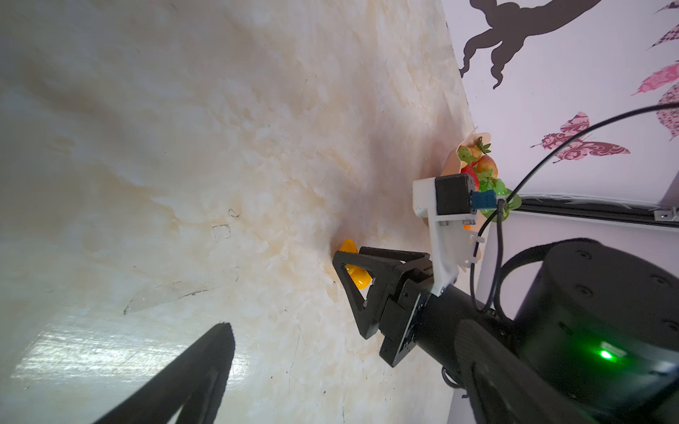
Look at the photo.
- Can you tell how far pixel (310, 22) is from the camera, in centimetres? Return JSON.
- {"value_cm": 22}
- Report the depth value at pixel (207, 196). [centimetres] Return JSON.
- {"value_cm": 17}
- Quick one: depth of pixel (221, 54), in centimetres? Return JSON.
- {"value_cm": 17}
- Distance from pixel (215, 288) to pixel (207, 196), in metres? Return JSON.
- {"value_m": 0.07}
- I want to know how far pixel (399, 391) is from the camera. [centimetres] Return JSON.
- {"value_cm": 43}
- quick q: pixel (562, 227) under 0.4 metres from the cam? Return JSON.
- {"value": false}
